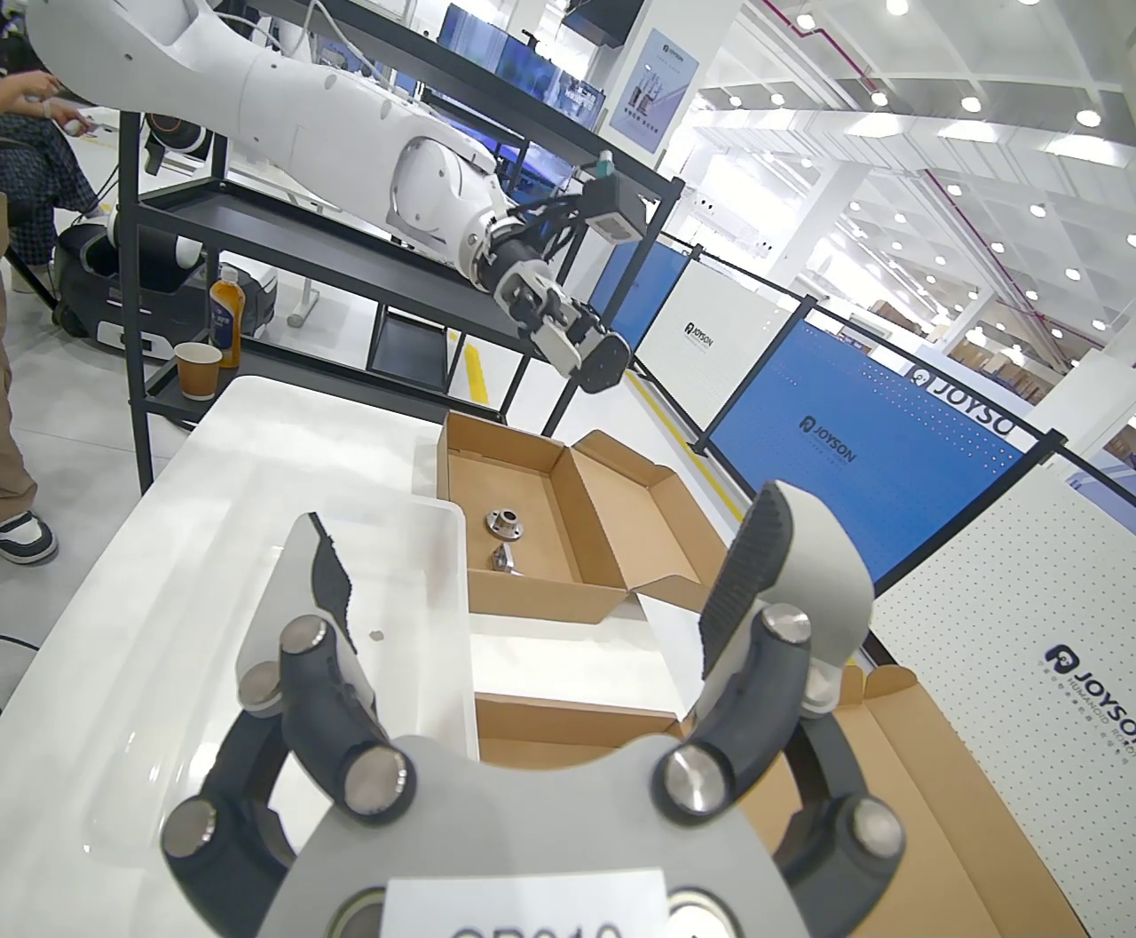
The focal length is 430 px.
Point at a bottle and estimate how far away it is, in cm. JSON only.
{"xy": [226, 298], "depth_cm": 73.5}
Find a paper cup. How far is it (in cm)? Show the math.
Location: (199, 362)
Edges: (197, 343), (197, 400)
Apparent span = 400 - 343 = 57 px
Physical span ≈ 9.9 cm
Distance = focal length · physical span / apparent span = 430 · 9.9 / 57 = 74.7 cm
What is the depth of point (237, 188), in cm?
73.2
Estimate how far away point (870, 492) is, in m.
1.899
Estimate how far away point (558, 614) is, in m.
0.482
